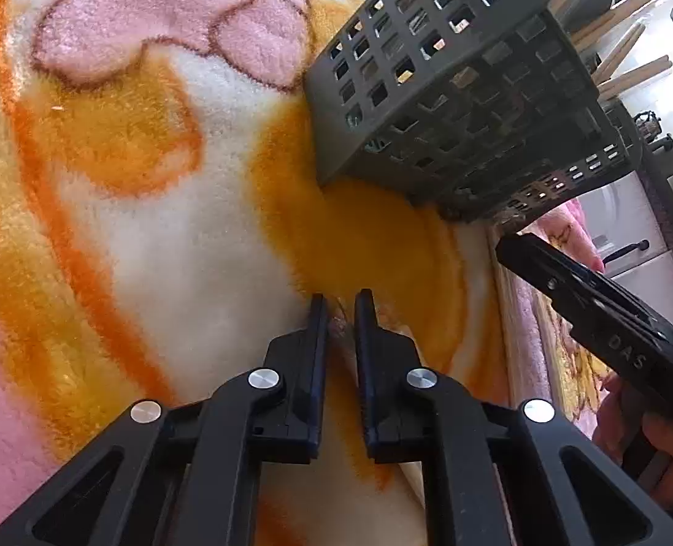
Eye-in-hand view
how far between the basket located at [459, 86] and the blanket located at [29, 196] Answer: about 0.133 metres
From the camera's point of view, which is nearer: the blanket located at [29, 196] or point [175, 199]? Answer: the blanket located at [29, 196]
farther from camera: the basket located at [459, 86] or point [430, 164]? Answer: point [430, 164]
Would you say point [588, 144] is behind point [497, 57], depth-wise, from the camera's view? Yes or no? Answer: yes
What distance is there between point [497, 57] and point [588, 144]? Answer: about 0.090 metres
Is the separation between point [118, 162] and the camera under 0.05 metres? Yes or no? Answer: no
